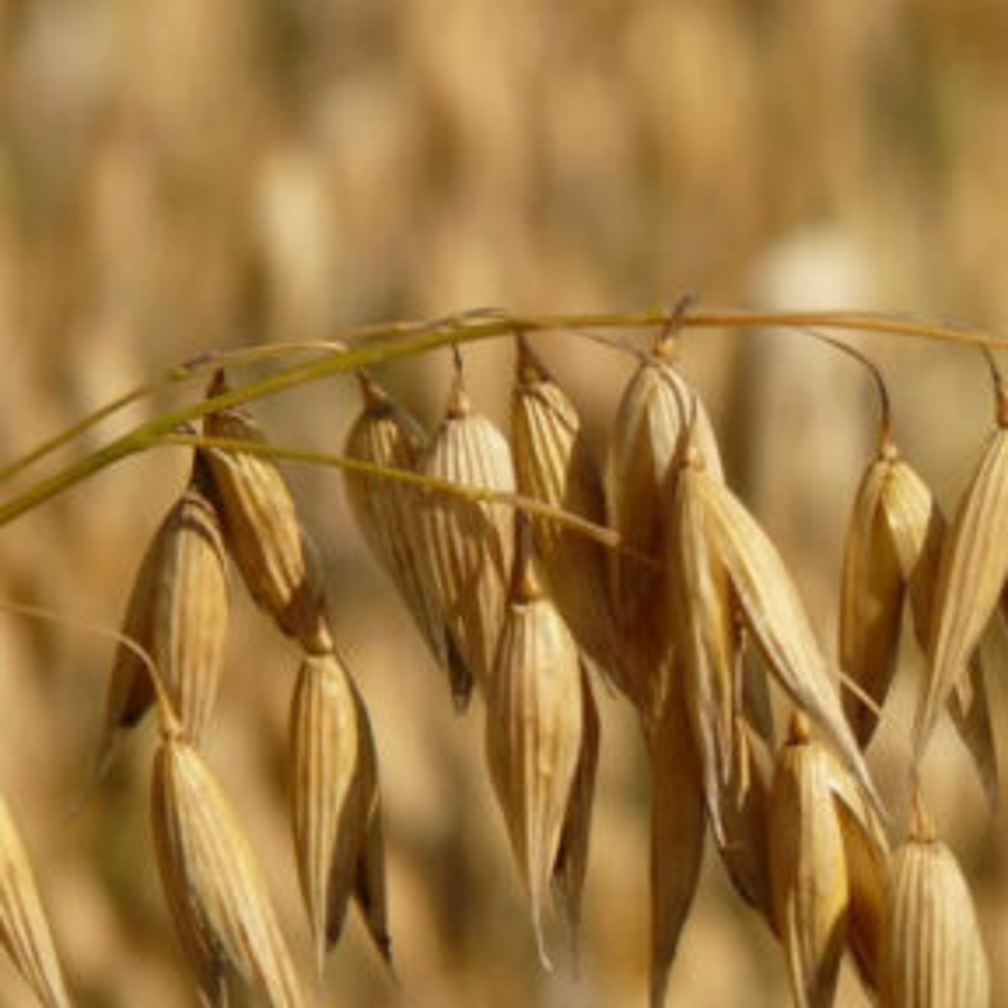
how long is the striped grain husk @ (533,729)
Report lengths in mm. Roughly 24 millimetres.
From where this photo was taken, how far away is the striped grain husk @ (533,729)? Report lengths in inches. Depth: 9.3 inches.
